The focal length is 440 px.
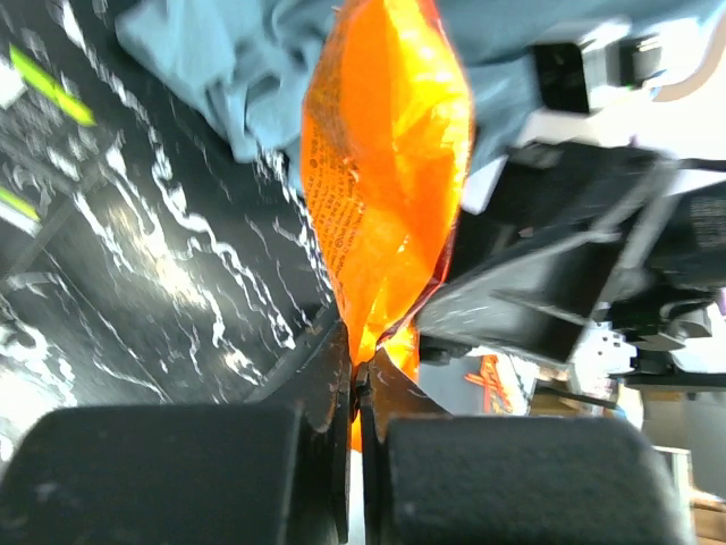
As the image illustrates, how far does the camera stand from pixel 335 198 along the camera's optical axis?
10.4 centimetres

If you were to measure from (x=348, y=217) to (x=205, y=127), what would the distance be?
1.311 feet

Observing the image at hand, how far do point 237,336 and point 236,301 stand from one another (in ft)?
0.117

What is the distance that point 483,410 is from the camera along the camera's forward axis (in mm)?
862

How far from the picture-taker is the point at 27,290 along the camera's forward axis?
0.312 metres

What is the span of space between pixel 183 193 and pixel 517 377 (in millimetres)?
876

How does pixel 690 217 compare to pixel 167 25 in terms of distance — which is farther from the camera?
pixel 167 25

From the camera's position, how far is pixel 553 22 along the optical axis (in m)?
0.401

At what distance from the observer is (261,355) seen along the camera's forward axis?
468 mm

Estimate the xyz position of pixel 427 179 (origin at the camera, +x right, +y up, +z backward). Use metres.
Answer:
(0.013, 0.020, -0.093)

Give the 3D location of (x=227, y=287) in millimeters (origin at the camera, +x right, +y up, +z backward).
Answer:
(-138, -11, -444)

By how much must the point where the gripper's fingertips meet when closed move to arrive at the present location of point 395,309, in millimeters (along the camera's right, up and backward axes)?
(9, 12, 44)

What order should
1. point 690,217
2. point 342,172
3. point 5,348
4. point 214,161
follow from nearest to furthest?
point 342,172 < point 690,217 < point 5,348 < point 214,161

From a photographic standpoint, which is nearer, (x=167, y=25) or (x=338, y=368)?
(x=338, y=368)

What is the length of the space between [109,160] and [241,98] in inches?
5.61

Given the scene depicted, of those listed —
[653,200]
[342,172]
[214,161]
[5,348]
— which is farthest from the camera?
[214,161]

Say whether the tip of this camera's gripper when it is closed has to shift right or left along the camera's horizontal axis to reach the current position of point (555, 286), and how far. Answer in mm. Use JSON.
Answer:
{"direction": "right", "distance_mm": 87}

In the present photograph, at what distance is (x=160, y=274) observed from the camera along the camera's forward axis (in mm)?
391

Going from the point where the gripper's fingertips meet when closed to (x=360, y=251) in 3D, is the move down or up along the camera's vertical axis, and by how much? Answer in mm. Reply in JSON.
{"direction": "up", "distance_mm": 25}

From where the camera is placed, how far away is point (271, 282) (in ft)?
1.610

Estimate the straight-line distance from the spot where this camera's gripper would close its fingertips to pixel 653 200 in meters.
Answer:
0.138

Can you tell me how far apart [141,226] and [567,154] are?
33.7 centimetres

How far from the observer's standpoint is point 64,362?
325 mm

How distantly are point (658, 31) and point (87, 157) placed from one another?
0.345m

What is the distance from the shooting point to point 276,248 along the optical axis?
50.1cm

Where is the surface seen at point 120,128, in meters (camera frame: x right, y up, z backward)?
(-0.209, 0.127, -0.376)

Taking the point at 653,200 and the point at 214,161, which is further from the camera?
the point at 214,161
